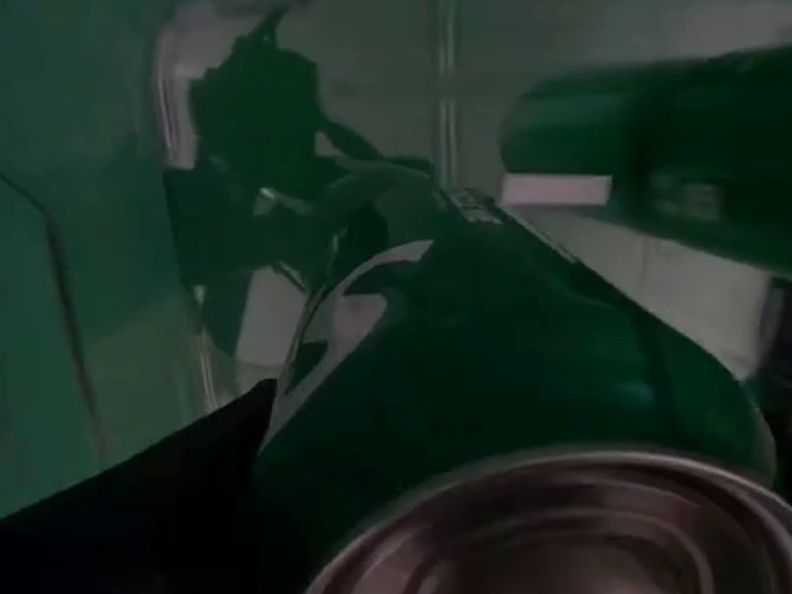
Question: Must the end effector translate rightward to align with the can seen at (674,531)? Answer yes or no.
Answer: Yes

